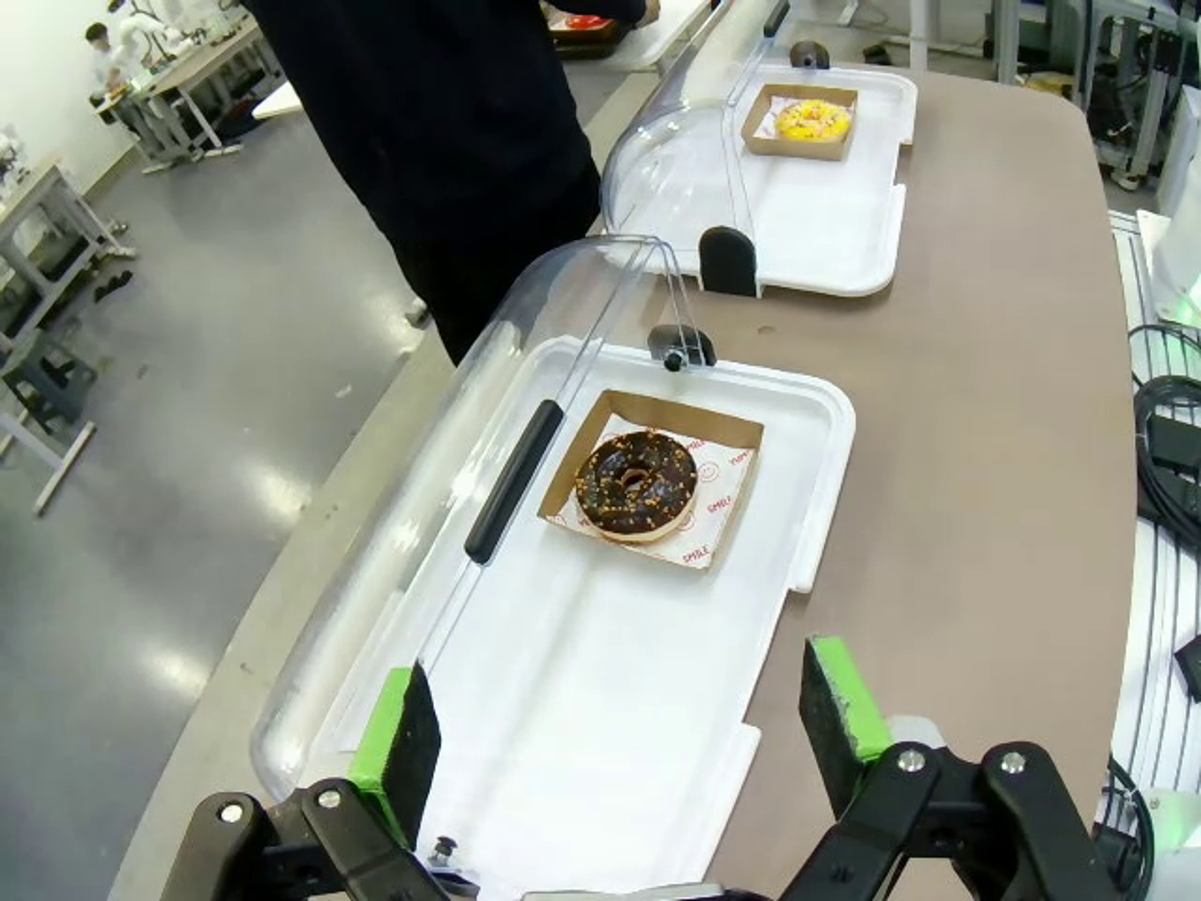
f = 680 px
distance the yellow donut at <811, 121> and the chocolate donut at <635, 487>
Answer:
I get 52.2 cm.
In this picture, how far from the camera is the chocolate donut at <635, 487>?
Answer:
It's 51.2 cm away.
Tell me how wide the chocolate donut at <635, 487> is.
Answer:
9.3 cm
